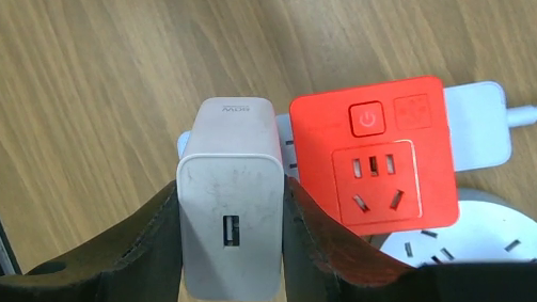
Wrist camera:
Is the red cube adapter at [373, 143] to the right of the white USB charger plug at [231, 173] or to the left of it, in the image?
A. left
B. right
B. right

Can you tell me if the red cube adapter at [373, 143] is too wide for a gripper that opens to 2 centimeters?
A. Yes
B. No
A. Yes

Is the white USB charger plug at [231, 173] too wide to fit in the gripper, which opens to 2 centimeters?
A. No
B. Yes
B. Yes

